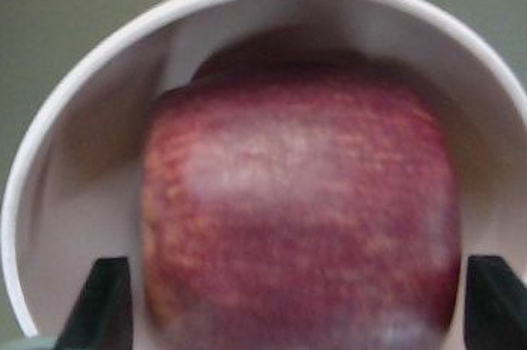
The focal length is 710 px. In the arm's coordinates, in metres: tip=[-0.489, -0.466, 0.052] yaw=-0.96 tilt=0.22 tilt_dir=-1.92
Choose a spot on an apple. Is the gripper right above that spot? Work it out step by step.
Apple: pixel (302, 236)
Spot straight below the gripper: (297, 290)
Error right in the image ≈ -0.001 m
Error up in the image ≈ 0.023 m
Image right, in the arm's axes = (cos(yaw), sin(yaw)) = (cos(-0.96), sin(-0.96)) = (0.574, -0.819)
Image up, in the arm's axes = (-sin(yaw), cos(yaw)) = (0.819, 0.574)
Move = error right × image right + error up × image up = -0.001 × (0.574, -0.819) + 0.023 × (0.819, 0.574) = (0.018, 0.014) m
Target = tip + move = (-0.489, -0.466) + (0.018, 0.014) = (-0.471, -0.452) m
Length of the move = √(0.018² + 0.014²) = 0.023 m
Lined up (within 0.02 m)? 0.023 ≥ 0.02, so no
